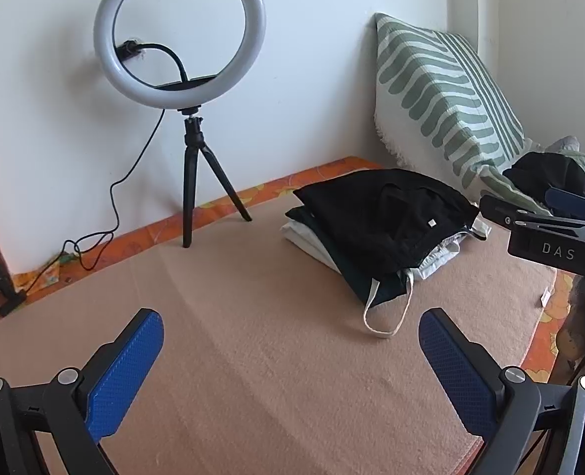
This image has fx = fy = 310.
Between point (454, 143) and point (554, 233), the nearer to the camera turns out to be point (554, 233).
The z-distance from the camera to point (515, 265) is 40.9 cm.
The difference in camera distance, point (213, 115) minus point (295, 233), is 7.6 cm.
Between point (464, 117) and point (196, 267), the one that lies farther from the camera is point (464, 117).
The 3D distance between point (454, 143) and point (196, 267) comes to 64.1 cm.
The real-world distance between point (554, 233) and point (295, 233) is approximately 37.0 cm.
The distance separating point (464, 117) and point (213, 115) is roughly 61.4 cm.
